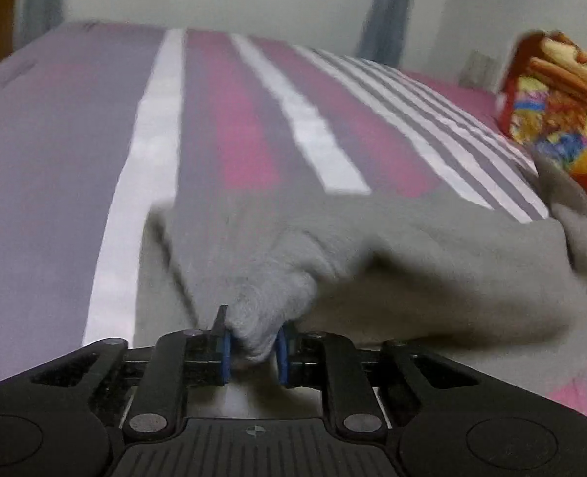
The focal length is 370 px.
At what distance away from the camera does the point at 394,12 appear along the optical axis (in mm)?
1773

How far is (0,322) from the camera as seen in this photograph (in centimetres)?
17.4

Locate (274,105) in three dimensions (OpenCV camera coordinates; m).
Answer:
(-0.028, -0.215, 0.564)

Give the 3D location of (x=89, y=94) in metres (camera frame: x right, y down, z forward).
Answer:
(-0.302, -0.217, 0.455)

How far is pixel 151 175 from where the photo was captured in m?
0.34

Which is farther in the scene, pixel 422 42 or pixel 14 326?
pixel 422 42

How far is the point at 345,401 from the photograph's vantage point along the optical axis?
2.81 inches

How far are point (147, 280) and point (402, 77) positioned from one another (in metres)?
1.21

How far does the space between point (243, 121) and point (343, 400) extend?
0.47 m

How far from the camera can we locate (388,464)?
0.05 m

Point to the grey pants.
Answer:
(378, 244)

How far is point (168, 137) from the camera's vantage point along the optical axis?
40.4 cm

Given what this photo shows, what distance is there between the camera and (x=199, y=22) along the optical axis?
1597 millimetres

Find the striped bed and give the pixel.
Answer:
[11,195]

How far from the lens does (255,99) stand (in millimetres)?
571

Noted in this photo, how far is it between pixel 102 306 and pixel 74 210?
109mm

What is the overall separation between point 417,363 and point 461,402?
0.03m

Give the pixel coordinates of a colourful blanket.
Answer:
(574, 122)

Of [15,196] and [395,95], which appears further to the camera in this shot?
[395,95]

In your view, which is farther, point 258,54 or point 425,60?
point 425,60
